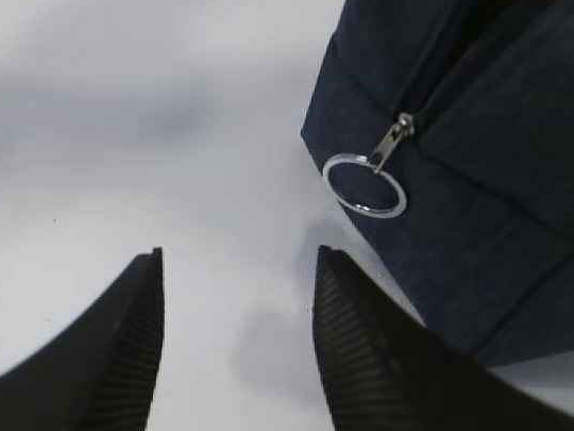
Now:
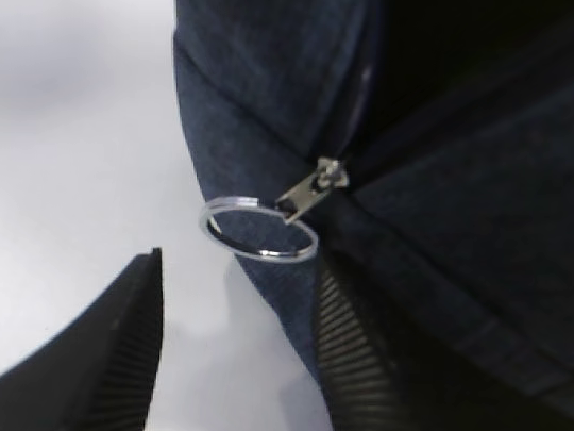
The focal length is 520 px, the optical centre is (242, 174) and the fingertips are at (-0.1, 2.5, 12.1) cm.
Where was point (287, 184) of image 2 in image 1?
[378, 138]
